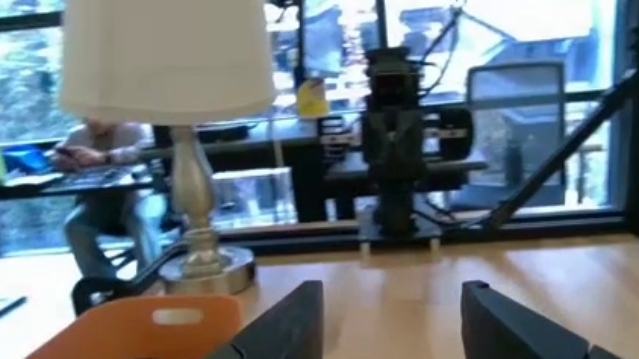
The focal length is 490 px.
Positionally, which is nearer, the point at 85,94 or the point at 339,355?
the point at 339,355

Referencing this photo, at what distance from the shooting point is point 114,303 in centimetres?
45.6

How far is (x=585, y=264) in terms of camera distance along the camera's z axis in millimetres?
614

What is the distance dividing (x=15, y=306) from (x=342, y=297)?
3.344 metres

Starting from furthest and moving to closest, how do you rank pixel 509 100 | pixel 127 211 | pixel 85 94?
pixel 127 211 > pixel 509 100 > pixel 85 94

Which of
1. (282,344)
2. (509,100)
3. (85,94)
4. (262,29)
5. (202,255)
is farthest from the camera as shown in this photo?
(509,100)

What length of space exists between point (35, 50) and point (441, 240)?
3504 millimetres

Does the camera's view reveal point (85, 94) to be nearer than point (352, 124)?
Yes

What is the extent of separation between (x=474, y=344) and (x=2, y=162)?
326.9 cm

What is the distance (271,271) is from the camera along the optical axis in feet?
2.342

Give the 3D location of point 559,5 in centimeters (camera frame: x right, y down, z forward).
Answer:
(148.9, -107.7, 303.0)

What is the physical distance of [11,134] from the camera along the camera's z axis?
350.9 centimetres

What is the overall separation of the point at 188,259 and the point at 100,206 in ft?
8.708

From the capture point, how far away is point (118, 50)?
1.797 feet

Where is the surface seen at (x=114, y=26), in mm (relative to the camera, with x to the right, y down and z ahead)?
(-216, -160, 546)

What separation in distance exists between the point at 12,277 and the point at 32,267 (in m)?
0.147

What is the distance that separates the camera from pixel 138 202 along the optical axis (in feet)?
9.668

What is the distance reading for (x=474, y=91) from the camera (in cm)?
241.8

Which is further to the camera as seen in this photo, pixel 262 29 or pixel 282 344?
pixel 262 29

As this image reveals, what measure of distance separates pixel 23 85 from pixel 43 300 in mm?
1445

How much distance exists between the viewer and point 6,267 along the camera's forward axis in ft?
12.790

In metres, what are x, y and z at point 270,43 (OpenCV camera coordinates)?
(-0.058, -0.163, 0.612)

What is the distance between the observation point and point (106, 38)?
0.547 metres
